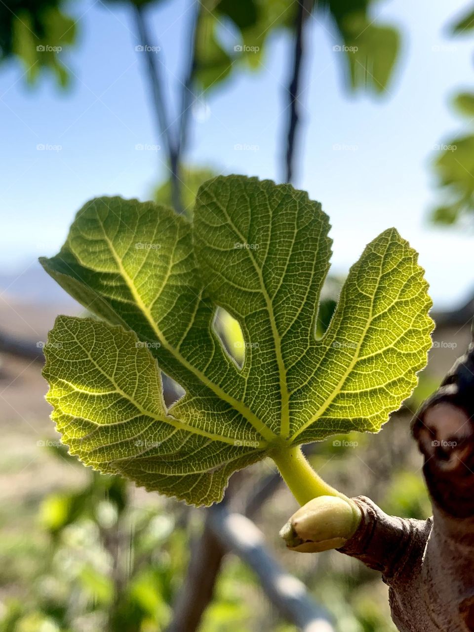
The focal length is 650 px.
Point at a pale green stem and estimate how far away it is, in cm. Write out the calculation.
Position in the image: (301, 476)
Edge pixels: (275, 451), (348, 500)
Span in pixels = √((348 - 275)² + (500 - 451)²) = 88 px
Real span ≈ 1.4 cm
Depth = focal length × real span / span in pixels = 650 × 1.4 / 88 = 10.3 cm
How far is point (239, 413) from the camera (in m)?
0.106
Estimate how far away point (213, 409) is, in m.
0.107
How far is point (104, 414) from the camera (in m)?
0.105
